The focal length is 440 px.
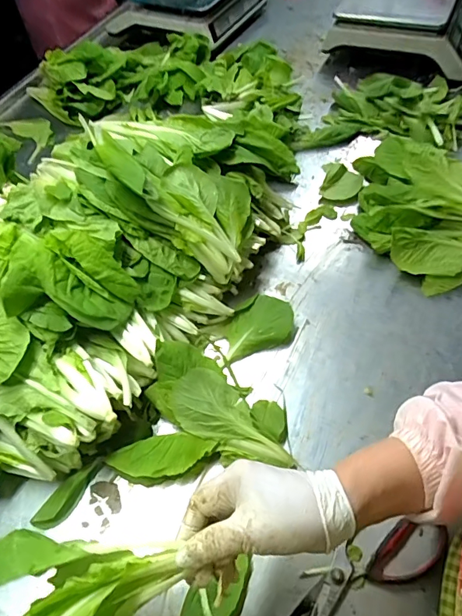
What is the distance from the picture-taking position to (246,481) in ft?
1.06

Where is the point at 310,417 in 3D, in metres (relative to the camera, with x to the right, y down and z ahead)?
(0.096, 0.132, 0.528)

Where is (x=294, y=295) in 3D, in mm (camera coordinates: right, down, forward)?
(92, -18, 629)

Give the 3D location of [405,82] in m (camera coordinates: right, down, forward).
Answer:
(0.326, -0.421, 0.796)

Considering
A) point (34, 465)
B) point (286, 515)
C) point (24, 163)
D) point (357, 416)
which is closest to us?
point (286, 515)

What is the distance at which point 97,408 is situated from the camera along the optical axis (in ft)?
1.50

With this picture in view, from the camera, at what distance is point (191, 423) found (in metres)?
0.50

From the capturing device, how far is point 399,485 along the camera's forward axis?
1.039 feet

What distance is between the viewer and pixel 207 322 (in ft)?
1.96

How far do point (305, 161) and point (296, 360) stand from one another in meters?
0.40

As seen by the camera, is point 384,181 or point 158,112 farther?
point 158,112

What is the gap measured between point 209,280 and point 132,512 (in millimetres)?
292

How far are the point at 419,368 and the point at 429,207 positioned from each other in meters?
0.23

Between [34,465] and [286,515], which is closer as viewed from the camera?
[286,515]

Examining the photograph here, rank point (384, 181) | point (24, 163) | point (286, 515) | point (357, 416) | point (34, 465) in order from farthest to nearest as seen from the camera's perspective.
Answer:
point (24, 163) → point (384, 181) → point (357, 416) → point (34, 465) → point (286, 515)

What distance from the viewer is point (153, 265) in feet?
1.84

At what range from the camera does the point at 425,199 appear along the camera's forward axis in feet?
2.04

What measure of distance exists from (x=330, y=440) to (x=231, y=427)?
11.7 centimetres

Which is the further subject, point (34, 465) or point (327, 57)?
point (327, 57)

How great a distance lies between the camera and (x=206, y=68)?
95.0 cm

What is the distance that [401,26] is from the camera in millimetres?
824

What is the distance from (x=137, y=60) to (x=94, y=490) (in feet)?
3.16

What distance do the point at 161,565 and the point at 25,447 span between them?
233mm
